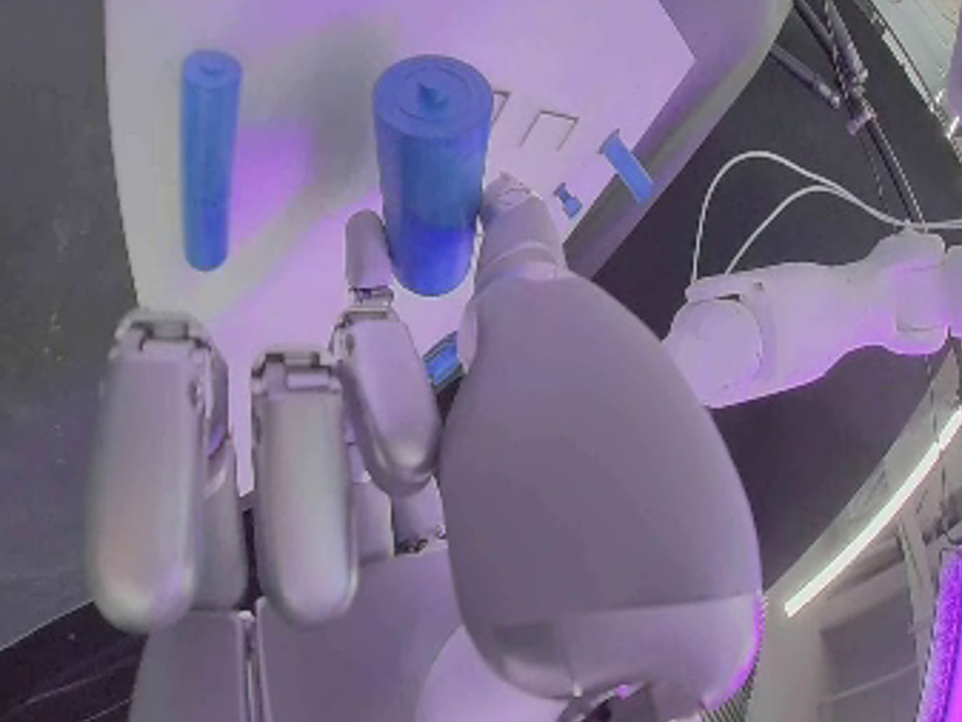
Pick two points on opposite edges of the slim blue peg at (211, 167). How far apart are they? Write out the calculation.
Actual size ≈ 5.0 cm
Edge pixels: (211, 52), (211, 269)
Size in pixels = 269 - 52 = 217 px
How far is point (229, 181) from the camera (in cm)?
8.9
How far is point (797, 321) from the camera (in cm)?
31.9
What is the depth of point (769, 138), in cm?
55.5
